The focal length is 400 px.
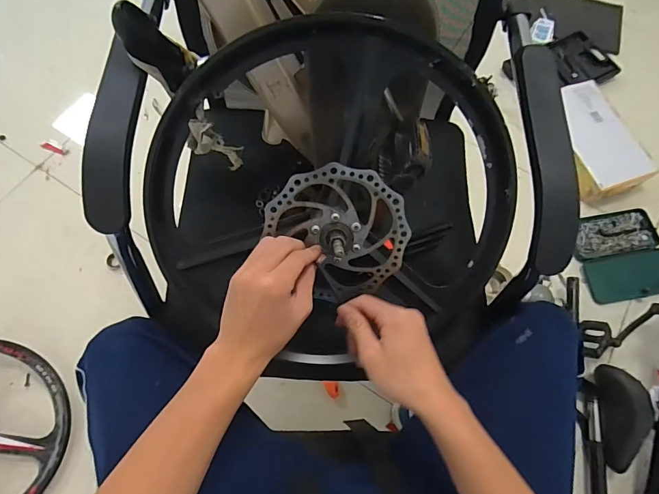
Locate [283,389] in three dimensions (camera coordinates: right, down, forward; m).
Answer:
(-0.115, 0.357, 0.993)

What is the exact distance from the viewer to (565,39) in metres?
1.376

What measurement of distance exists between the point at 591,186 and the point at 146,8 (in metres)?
1.160

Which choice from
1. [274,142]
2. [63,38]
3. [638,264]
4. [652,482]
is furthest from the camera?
[63,38]

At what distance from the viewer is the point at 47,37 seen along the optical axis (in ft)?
4.238

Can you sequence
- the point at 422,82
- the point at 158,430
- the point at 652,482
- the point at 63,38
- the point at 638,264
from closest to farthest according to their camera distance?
the point at 158,430
the point at 422,82
the point at 652,482
the point at 638,264
the point at 63,38

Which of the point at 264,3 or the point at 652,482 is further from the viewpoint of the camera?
the point at 652,482

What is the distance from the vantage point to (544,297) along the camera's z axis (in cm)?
101.3

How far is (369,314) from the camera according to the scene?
395 mm

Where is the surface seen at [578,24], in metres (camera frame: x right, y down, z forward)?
(0.853, -0.764, 1.395)

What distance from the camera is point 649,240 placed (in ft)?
3.685

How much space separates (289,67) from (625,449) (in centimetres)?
106.1

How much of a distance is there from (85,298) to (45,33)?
937mm

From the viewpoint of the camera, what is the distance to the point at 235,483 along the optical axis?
1.414 ft

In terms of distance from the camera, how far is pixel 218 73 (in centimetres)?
38.9

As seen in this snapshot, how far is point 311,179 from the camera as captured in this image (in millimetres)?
393

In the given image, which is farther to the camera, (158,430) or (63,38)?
(63,38)

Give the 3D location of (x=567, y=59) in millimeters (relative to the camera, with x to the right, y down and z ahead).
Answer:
(794, -627, 1360)

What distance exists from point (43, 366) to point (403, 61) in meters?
1.004

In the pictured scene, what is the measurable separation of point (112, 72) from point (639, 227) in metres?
1.317

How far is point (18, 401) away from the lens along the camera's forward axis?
0.926 meters

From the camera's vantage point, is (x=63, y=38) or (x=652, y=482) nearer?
(x=652, y=482)

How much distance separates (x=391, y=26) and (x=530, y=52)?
0.726ft
